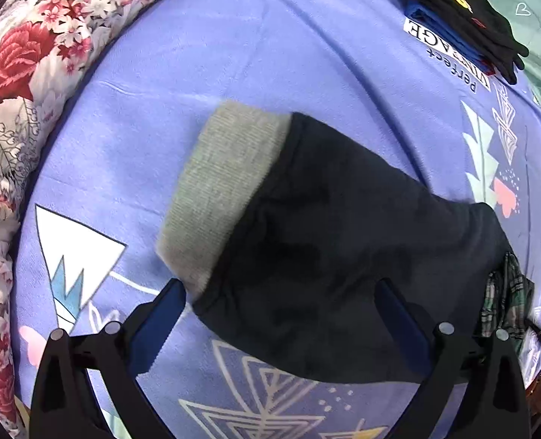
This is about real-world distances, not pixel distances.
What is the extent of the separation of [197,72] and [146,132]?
0.214ft

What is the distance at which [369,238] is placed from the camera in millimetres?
140

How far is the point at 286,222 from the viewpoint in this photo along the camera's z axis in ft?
0.44

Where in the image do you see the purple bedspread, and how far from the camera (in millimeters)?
(242, 69), 162 millimeters

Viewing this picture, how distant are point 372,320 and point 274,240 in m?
0.09

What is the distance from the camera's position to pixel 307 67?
168 millimetres

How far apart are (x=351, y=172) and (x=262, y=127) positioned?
0.202 ft

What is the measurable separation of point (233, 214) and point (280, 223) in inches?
1.11

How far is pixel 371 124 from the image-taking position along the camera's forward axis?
17.0 cm

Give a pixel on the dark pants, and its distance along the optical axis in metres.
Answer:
(336, 238), 0.138 metres

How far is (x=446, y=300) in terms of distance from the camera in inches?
5.76

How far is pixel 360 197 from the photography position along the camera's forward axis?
13.8 centimetres

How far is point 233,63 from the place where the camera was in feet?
0.53

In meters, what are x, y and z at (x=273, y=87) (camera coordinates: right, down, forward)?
(0.002, -0.108, 0.166)

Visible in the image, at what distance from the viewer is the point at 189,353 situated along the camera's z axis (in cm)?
14.2

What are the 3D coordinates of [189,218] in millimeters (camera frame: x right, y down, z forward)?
(-48, 0, 131)
